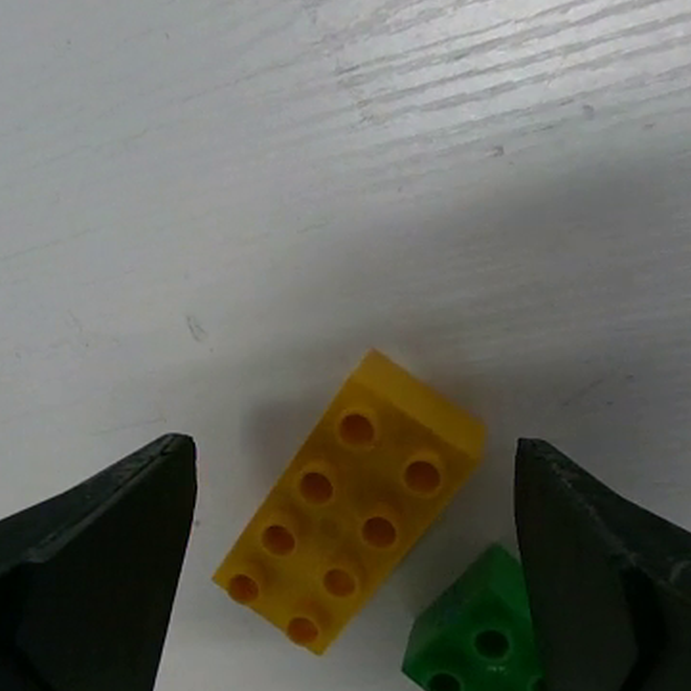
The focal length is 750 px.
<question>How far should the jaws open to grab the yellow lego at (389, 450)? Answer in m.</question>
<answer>Somewhere near 0.030 m.</answer>
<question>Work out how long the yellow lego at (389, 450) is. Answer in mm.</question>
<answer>It's 64 mm long.</answer>
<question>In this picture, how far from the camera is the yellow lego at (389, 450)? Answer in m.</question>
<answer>Approximately 0.153 m.</answer>
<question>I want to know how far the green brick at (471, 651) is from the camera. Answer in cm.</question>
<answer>Approximately 16.0 cm.</answer>
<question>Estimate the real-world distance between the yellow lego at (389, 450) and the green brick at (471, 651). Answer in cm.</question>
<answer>4.8 cm</answer>
